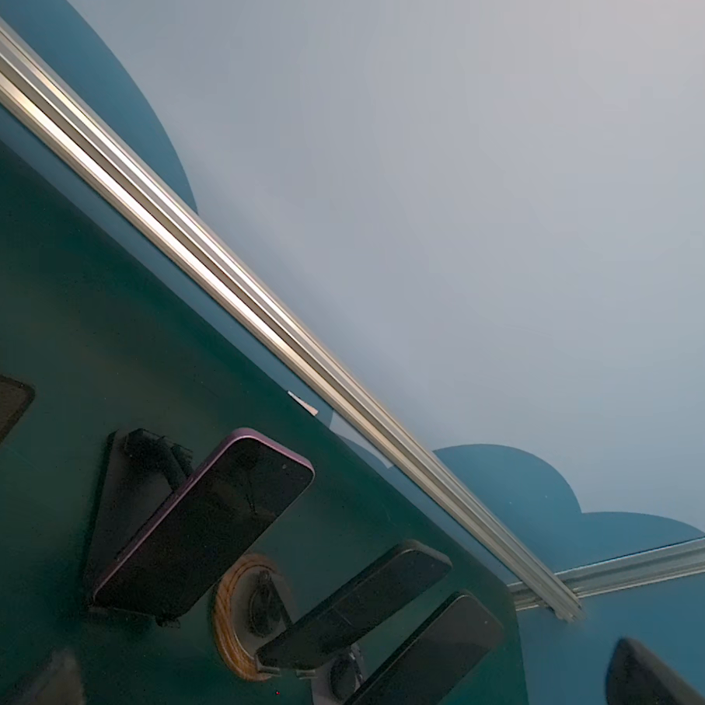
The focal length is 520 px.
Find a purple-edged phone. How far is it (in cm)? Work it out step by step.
Location: (253, 476)
Edge pixels: (123, 610), (281, 446)
Apparent size = √((281 - 123)² + (610 - 446)²) = 228 px
Physical size ≈ 14.5 cm
Distance from the camera = focal length × physical size / apparent size = 520 × 14.5 / 228 = 33.1 cm
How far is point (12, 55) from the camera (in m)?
0.343
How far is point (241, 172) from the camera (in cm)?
43.3
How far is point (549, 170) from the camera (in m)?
0.418
